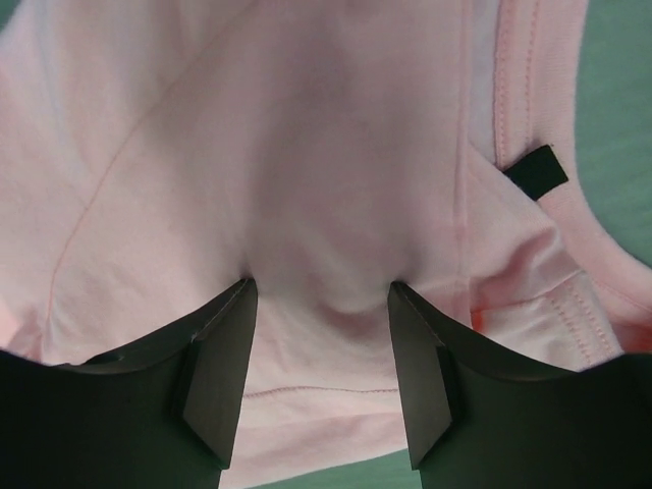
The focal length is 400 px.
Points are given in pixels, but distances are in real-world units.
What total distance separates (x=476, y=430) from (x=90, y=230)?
14.4 centimetres

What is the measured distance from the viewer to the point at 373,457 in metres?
0.195

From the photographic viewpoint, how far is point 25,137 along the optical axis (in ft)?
0.432

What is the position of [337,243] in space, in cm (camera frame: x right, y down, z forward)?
(0.3, 0.0, 13.7)

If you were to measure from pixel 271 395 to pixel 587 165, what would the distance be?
0.483 ft

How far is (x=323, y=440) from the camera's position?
0.192 m

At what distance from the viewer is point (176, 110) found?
0.406ft

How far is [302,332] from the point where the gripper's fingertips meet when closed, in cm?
1.9

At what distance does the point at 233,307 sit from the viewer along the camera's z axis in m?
0.117

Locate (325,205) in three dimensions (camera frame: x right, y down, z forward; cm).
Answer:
(-0.1, -1.3, 13.2)

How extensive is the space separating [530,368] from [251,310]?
0.095 metres

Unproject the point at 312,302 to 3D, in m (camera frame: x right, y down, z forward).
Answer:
(-0.006, 0.022, 0.149)

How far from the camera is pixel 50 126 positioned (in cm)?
12.9

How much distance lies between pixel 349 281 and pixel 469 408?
0.079 meters

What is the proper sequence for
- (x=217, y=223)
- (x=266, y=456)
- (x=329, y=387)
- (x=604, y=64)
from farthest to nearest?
1. (x=266, y=456)
2. (x=329, y=387)
3. (x=217, y=223)
4. (x=604, y=64)

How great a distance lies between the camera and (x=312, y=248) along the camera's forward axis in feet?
0.456

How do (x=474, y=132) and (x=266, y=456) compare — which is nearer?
(x=474, y=132)

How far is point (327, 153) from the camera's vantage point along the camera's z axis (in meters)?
0.124

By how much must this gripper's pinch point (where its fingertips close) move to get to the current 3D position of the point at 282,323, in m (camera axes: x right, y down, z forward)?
(-0.015, 0.013, 0.006)

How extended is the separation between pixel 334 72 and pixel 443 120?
1.36 inches

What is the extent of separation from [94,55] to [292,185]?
70 millimetres

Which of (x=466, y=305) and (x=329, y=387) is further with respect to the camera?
(x=329, y=387)

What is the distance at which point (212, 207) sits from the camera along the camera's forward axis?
0.137 metres

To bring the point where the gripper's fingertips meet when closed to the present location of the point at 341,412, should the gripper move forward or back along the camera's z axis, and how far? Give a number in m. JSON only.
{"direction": "forward", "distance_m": 0.028}

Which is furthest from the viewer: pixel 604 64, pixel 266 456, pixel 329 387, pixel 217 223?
pixel 266 456

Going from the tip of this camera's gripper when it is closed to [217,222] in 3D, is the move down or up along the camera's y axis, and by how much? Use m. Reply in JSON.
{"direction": "up", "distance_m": 0.025}

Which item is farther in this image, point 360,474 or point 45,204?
point 360,474
